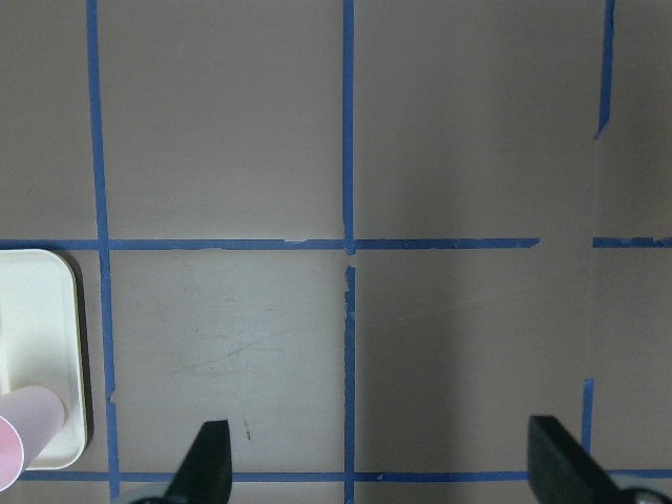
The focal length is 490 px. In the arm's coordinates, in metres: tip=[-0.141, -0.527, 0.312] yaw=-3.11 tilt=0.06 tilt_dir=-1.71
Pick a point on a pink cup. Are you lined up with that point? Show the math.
Pink cup: pixel (32, 410)
Where the gripper would land: (351, 294)
Gap right in the picture ≈ -0.294 m
Gap up in the picture ≈ -0.094 m
Picture right, in the arm's axes = (cos(yaw), sin(yaw)) = (cos(-3.11), sin(-3.11)) = (-1.000, -0.032)
Picture up, in the arm's axes = (-sin(yaw), cos(yaw)) = (0.032, -1.000)
Move = gap right × picture right + gap up × picture up = -0.294 × (-1.000, -0.032) + (-0.094) × (0.032, -1.000) = (0.291, 0.103) m
Goal = tip + move = (-0.141, -0.527) + (0.291, 0.103) = (0.150, -0.424) m
Length of the move = √(0.291² + 0.103²) = 0.309 m
Lined up (within 0.02 m)? 0.309 ≥ 0.02, so no
